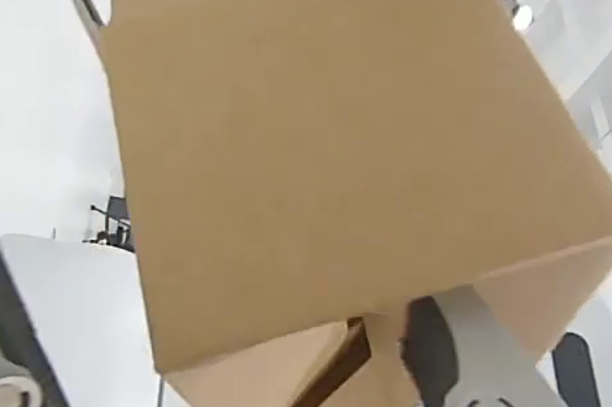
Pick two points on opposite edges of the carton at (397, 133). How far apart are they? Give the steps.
Physical span ≈ 8.4 cm
Edges: (132, 220), (551, 83)
Apparent span = sqrt((551 - 132)^2 + (220 - 83)^2) = 441 px
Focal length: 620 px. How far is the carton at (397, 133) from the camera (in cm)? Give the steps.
Depth = focal length * physical span / apparent span = 620 * 8.4 / 441 = 11.8 cm
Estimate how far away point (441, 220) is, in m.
0.11
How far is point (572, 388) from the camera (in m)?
0.39
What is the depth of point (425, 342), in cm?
10.6
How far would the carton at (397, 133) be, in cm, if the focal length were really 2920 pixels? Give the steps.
Depth = focal length * physical span / apparent span = 2920 * 8.4 / 441 = 55.6 cm
